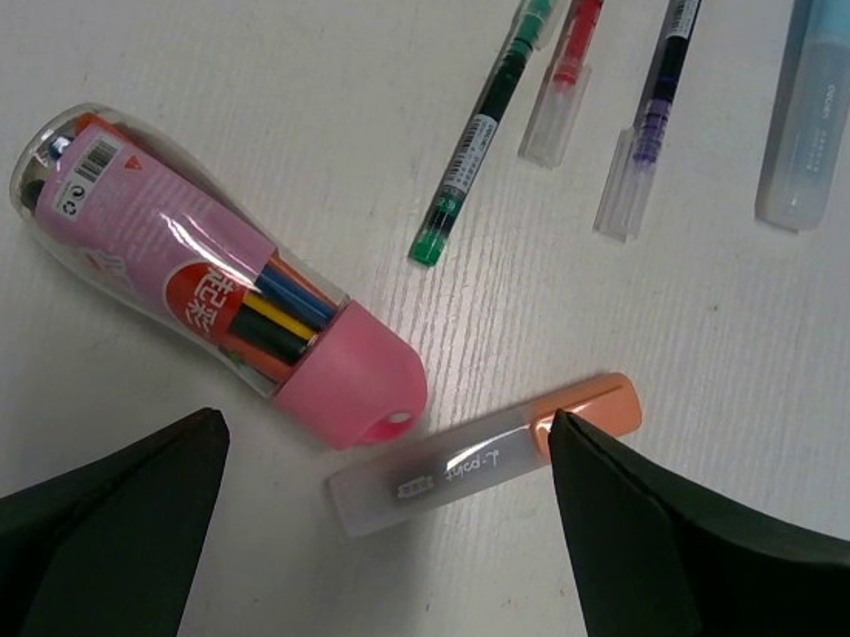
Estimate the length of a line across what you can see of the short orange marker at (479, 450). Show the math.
True size ≈ 11.7 cm
Opposite edges: (335, 507), (634, 390)
Apparent size = √((634 − 335)² + (507 − 390)²) = 321 px
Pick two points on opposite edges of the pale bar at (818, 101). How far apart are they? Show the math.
True size ≈ 2.3 cm
Opposite edges: (791, 94), (849, 109)
Apparent size = √((849 − 791)² + (109 − 94)²) = 60 px
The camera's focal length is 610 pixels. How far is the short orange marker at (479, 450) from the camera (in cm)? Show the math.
Depth = focal length × true size ÷ apparent size = 610 × 11.7 ÷ 321 = 22.2 cm
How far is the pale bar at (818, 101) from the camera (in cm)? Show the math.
Depth = focal length × true size ÷ apparent size = 610 × 2.3 ÷ 60 = 23.4 cm
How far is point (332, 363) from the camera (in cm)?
17.7
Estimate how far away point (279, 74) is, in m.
0.22
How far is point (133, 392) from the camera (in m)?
0.20
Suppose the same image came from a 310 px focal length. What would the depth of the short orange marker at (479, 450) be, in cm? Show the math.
Depth = focal length × true size ÷ apparent size = 310 × 11.7 ÷ 321 = 11.3 cm
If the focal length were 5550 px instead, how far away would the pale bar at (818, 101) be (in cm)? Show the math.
Depth = focal length × true size ÷ apparent size = 5550 × 2.3 ÷ 60 = 212.7 cm
